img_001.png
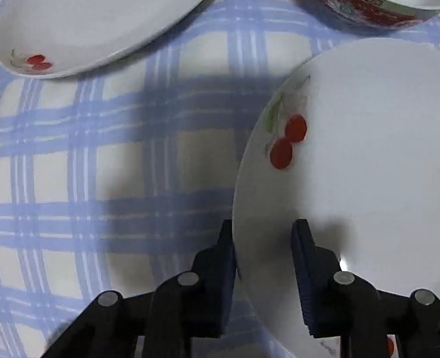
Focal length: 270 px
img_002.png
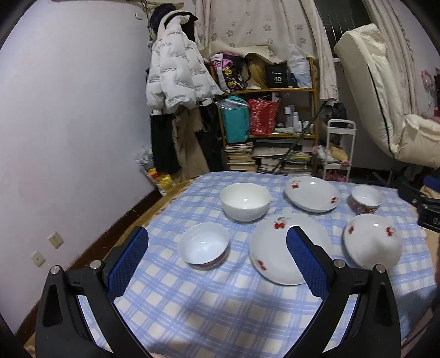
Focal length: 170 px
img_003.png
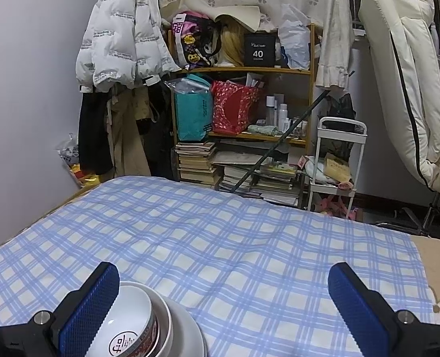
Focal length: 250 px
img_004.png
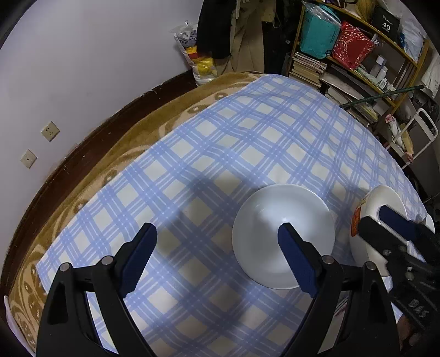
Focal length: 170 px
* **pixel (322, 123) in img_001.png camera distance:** 5 inches
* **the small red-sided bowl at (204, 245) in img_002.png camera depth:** 15 inches
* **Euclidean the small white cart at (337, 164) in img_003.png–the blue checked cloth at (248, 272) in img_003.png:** 30 inches
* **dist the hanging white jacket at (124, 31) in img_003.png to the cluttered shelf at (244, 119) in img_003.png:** 27 inches
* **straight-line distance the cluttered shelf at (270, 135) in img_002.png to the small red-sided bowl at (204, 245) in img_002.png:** 37 inches
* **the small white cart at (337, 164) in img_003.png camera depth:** 38 inches
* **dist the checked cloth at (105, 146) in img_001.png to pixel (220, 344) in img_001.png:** 5 inches
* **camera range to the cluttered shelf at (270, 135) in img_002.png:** 44 inches
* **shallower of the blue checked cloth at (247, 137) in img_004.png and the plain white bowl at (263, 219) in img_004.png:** the plain white bowl
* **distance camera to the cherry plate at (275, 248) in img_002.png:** 14 inches
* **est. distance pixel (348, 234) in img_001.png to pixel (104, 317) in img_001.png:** 5 inches
